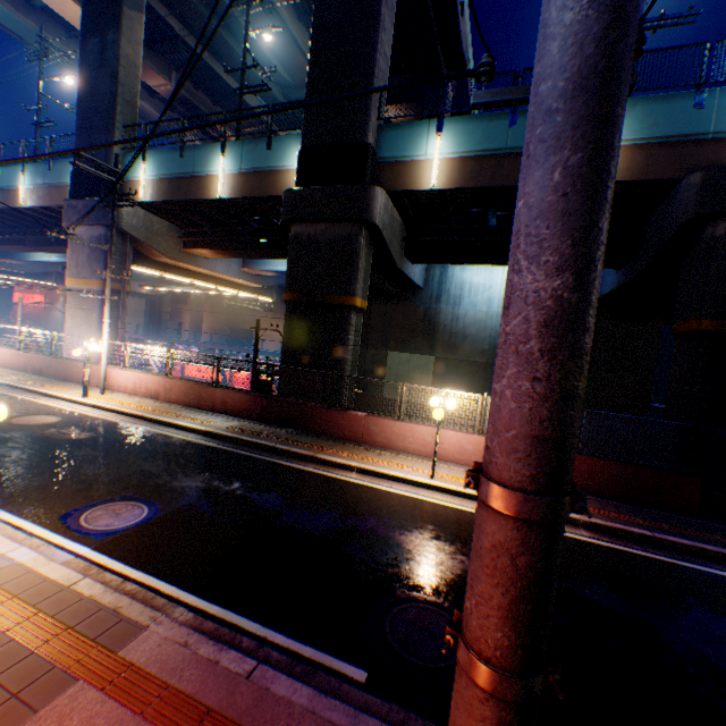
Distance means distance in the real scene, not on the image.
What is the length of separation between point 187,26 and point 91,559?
1335 inches

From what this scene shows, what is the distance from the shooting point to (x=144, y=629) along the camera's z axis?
13.4 ft

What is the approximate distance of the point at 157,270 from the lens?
73.3 feet

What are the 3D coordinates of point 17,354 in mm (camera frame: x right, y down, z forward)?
(-17842, -439, 18750)

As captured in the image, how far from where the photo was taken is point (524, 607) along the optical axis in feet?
2.74

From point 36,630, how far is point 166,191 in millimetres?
19254

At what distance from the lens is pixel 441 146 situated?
524 inches

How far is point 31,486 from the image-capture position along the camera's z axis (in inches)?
294

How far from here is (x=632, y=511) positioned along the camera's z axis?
9000mm

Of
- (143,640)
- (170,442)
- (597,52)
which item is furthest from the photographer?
(170,442)

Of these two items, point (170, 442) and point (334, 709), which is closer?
point (334, 709)

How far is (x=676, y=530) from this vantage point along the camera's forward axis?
26.7 ft

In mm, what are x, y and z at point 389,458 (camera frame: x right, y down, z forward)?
(810, 2913, 11031)

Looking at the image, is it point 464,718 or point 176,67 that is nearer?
point 464,718

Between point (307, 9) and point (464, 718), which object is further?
point (307, 9)

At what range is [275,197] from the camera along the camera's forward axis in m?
16.0

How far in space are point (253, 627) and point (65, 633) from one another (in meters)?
1.98

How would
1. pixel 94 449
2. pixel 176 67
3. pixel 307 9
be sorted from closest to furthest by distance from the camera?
pixel 94 449 < pixel 307 9 < pixel 176 67

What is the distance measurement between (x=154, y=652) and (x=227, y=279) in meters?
27.1

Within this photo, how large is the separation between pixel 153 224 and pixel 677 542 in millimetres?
24985

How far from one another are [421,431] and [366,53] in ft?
45.9

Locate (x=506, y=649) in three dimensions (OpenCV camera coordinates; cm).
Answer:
(33, 67, 85)

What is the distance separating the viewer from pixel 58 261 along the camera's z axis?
34719 millimetres
